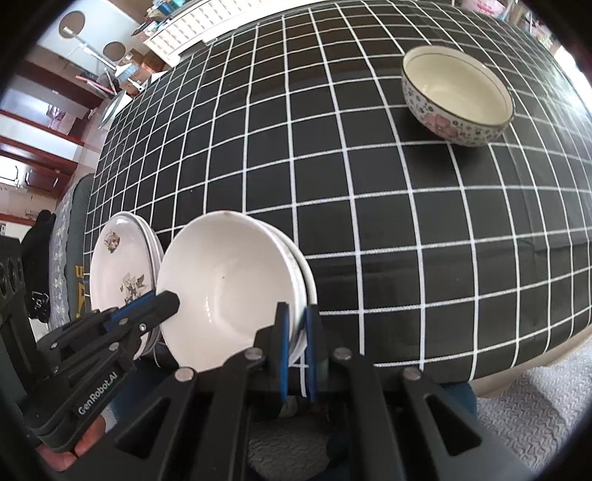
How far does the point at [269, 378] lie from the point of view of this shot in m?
~0.068 m

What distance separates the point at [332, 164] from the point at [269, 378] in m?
~0.172 m

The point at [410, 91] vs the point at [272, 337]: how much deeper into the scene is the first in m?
~0.036 m

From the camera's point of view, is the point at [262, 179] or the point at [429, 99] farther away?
The point at [262, 179]

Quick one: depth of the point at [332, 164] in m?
~0.186 m

